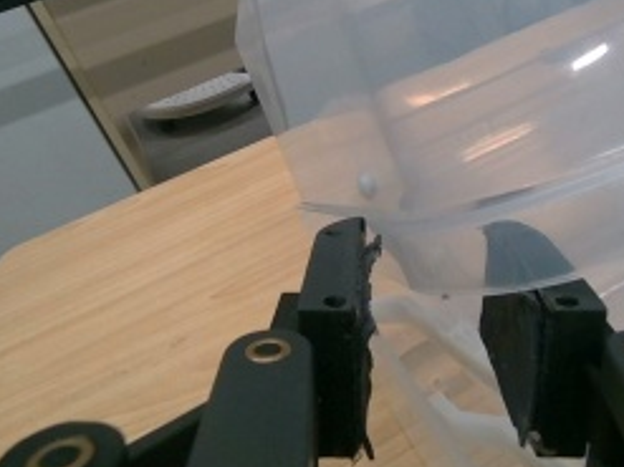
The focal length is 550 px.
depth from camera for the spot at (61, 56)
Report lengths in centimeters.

approx. 130.0 cm

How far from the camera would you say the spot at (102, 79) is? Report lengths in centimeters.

approx. 136.5 cm

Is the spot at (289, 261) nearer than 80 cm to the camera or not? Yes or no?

yes

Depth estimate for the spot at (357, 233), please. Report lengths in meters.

approx. 0.109 m

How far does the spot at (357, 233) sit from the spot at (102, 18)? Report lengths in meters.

approx. 1.374 m

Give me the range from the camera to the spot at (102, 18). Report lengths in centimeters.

approx. 129.9 cm

